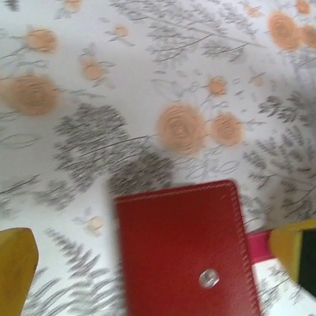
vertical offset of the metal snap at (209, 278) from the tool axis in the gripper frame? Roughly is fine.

8 cm down

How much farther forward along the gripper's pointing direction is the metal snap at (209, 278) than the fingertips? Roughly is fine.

5 cm

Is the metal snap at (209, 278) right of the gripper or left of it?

right

